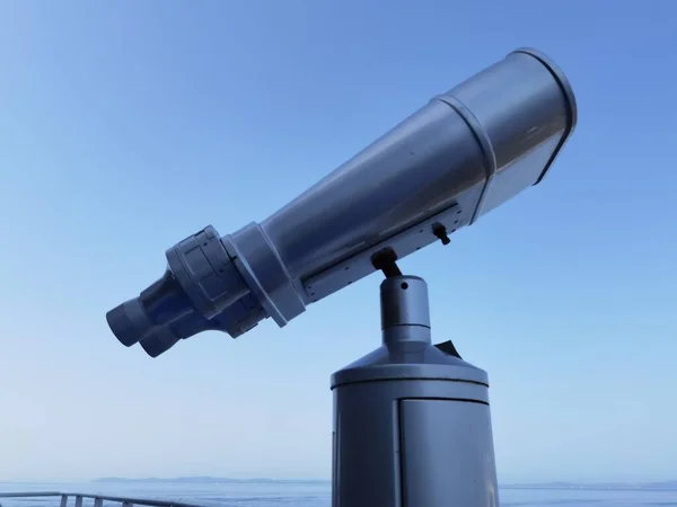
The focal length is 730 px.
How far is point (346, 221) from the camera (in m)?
0.92
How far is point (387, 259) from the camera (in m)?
0.98
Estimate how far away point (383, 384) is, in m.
0.83
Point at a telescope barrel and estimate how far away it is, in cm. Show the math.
Position in the image: (365, 207)
Opposite edges: (124, 343), (571, 92)
Size in the image = √((571 - 124)² + (343 - 92)²) = 513 px
True size ≈ 66.0 cm
Depth = focal length × true size / size in the image = 730 × 66.0 / 513 = 93.9 cm
